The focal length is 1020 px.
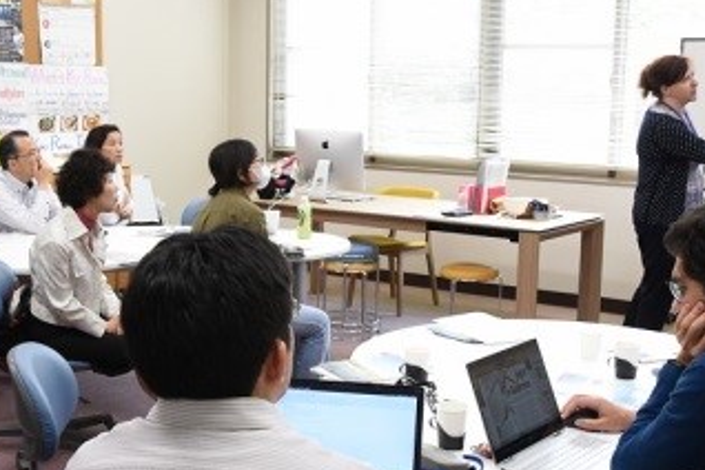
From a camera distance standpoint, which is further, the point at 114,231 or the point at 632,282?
the point at 632,282

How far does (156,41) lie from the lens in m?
7.66

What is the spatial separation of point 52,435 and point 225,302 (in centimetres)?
136

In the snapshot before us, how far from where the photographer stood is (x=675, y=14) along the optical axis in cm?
648

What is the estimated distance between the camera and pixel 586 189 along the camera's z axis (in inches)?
270

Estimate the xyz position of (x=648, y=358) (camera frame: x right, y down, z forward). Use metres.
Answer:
(0.85, 0.36, 2.97)

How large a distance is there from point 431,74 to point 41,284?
166 inches

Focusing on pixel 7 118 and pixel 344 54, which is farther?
pixel 344 54

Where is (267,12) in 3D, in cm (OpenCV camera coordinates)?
(-69, -177, 813)

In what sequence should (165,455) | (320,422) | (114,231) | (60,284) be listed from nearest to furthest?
(165,455) → (320,422) → (60,284) → (114,231)

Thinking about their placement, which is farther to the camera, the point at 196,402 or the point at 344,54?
the point at 344,54

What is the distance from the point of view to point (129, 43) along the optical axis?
24.3 feet

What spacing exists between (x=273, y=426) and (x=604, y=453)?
1.12 m

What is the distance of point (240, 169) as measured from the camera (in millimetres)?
4132

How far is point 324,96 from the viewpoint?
797 centimetres

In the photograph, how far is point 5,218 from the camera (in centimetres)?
507

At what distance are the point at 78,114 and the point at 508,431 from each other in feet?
18.1

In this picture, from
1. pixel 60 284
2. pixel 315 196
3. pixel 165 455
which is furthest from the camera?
pixel 315 196

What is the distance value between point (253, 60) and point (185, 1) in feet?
2.42

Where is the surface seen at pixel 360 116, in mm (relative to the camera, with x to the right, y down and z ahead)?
(53, -902, 7816)

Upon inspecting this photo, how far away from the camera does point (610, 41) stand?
6.71 m

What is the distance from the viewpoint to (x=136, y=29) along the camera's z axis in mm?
7479

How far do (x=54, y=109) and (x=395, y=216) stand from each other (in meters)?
2.59
